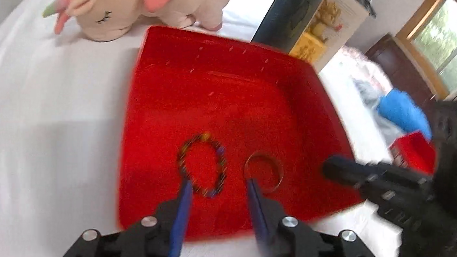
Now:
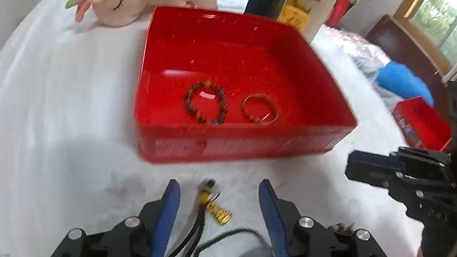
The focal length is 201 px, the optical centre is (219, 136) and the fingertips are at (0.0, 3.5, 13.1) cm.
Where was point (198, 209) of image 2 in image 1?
out of view
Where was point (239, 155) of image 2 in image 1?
[236, 232]
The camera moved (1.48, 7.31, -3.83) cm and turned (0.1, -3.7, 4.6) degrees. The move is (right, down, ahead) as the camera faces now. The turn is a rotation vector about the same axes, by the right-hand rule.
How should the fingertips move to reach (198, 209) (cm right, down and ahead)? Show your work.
Match in image 1: out of view, so can't triangulate
Depth by eye ≈ 18.1 cm
Right of the camera ≈ -1.9 cm
Down from the camera ≈ 6.9 cm
Offset = (right, down, depth) − fingertips = (-1.9, 6.9, 18.1) − (0.0, 3.5, 13.1) = (-1.9, 3.4, 5.0) cm
Is that point where the fingertips would close? no
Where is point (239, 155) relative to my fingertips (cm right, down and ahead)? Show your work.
Match in image 1: (236, 232)
Lens distortion: too large to triangulate
Depth by eye ≈ 20.3 cm
Right of the camera = (x − centre x) × depth ÷ focal length = (239 − 219) × 20.3 ÷ 201 = 2.0 cm
Down from the camera = (y − centre y) × depth ÷ focal length = (155 − 136) × 20.3 ÷ 201 = 1.9 cm
Offset = (right, down, depth) − fingertips = (2.0, 1.9, 20.3) − (0.0, 3.5, 13.1) = (2.0, -1.6, 7.2) cm
Is that point where the fingertips would close? no
